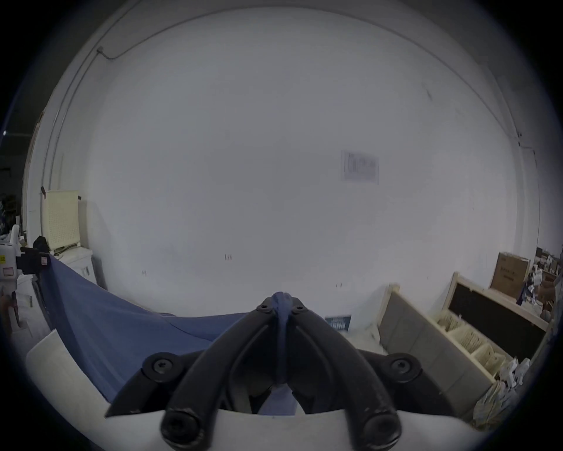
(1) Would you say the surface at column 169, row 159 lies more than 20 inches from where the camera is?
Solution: Yes.
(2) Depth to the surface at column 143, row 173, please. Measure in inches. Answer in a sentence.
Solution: The surface at column 143, row 173 is at a depth of 31 inches.
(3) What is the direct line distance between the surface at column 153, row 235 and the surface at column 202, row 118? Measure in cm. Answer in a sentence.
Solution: The surface at column 153, row 235 and the surface at column 202, row 118 are 76 centimetres apart.
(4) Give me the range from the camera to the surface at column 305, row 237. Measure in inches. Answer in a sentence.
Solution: In this image, the depth of the surface at column 305, row 237 is roughly 33 inches.
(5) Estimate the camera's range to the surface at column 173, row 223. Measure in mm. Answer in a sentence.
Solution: In this image, the depth of the surface at column 173, row 223 is roughly 835 millimetres.
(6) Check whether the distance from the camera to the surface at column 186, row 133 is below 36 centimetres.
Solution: No.
